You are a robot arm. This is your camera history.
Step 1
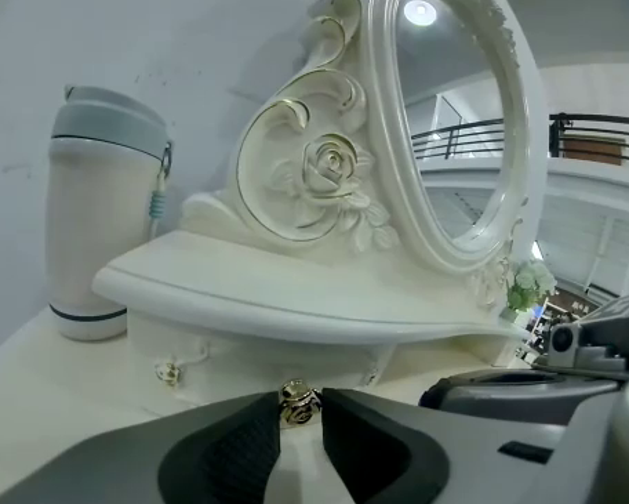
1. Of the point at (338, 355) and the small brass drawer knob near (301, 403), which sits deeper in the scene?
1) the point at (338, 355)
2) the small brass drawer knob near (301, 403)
1
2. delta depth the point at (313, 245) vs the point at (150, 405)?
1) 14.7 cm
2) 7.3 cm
1
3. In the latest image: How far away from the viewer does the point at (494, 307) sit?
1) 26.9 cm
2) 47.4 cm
2
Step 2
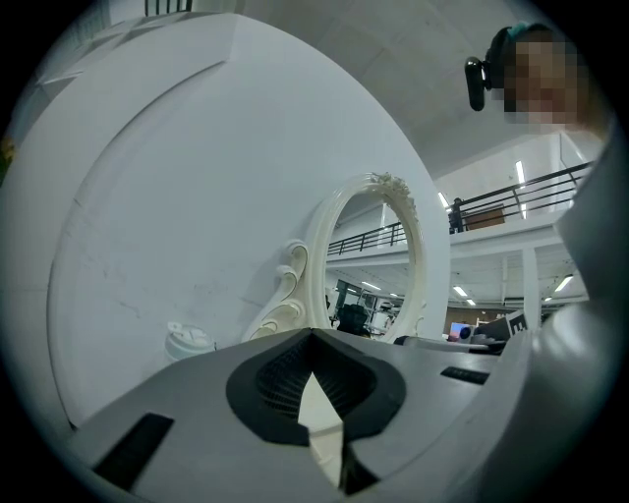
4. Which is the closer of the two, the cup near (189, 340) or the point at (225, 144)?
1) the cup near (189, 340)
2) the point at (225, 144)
1
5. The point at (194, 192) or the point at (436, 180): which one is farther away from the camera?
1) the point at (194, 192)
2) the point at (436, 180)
2
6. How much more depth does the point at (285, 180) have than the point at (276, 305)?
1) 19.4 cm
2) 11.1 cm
2
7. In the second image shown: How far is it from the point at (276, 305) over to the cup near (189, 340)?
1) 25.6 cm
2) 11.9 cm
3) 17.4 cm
3
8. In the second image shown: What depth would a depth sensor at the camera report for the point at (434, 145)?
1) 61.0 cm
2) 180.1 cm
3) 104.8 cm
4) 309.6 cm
4
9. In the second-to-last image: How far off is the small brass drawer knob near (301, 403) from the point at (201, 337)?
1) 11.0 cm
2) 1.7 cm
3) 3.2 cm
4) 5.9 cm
4
